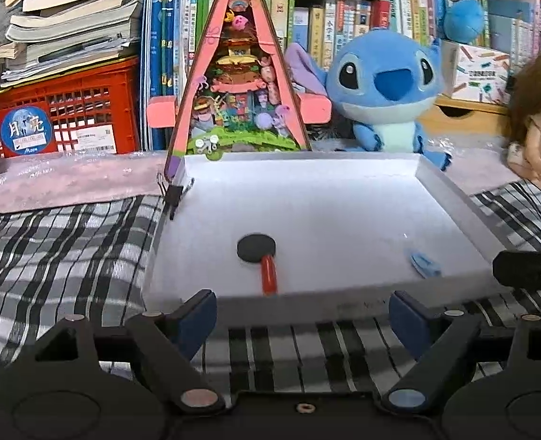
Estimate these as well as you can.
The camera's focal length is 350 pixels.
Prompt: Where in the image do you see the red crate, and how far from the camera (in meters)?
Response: [61, 120], 0.44 meters

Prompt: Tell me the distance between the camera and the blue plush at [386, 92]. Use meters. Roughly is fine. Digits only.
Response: 0.37

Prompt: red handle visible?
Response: yes

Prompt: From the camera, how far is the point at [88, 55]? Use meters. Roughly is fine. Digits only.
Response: 0.37

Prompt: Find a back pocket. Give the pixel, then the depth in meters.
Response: can't see any back pocket

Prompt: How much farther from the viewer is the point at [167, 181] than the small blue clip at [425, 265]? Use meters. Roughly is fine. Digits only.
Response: 0.13

